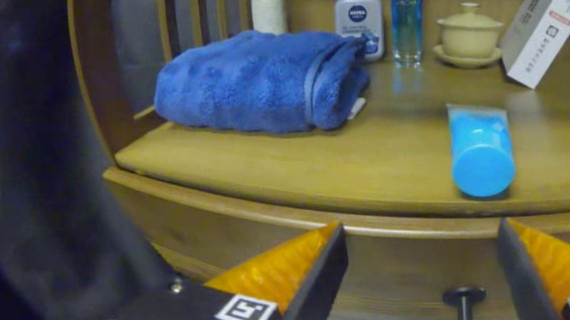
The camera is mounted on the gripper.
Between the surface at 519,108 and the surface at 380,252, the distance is 182mm.
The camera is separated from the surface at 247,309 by 86mm.
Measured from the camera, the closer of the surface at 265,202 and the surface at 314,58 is the surface at 265,202.
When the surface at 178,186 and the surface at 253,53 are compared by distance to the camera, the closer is the surface at 178,186.
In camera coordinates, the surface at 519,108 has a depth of 209mm.
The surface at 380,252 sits 154mm from the camera.
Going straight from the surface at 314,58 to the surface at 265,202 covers 128mm.
